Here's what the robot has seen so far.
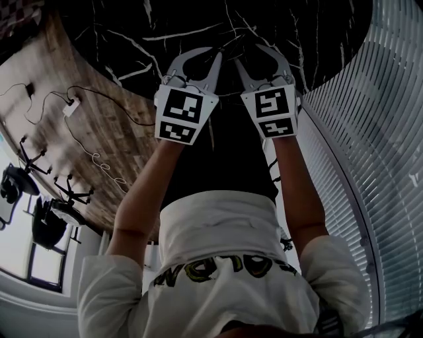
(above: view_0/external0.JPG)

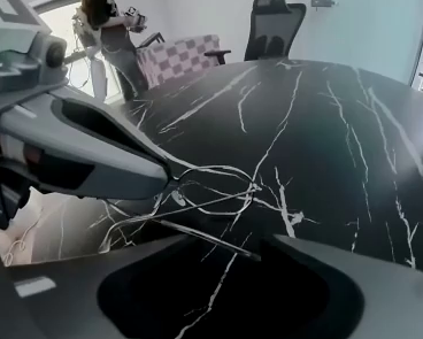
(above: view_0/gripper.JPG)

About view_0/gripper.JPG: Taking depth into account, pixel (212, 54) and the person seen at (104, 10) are 36 inches apart.
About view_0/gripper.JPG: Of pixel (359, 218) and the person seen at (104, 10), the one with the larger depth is the person seen at (104, 10).
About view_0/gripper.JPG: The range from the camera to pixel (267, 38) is 44 inches.
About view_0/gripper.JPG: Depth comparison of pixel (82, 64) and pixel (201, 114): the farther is pixel (82, 64).
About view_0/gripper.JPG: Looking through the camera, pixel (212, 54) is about 49 inches away.
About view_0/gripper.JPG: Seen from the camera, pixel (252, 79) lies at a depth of 14 inches.
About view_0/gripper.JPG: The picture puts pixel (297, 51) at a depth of 50 inches.
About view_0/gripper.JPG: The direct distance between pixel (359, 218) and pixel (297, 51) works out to 69 inches.
